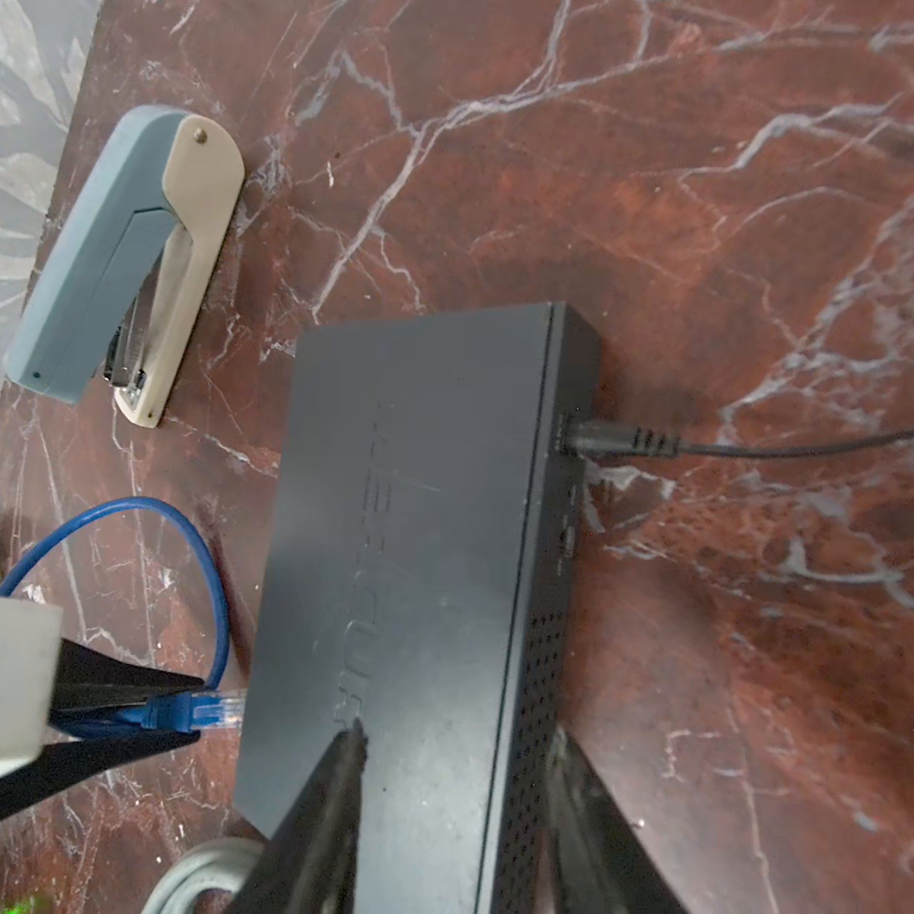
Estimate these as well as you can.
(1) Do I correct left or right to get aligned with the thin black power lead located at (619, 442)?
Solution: Right.
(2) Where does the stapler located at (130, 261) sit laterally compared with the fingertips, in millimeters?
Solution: 150 millimeters left, roughly.
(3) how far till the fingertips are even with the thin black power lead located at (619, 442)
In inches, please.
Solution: Still 2.0 inches.
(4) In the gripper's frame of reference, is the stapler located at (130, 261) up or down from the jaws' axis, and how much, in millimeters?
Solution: Move 56 millimeters up.
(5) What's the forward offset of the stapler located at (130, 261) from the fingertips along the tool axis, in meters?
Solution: 0.203 meters along the approach axis.
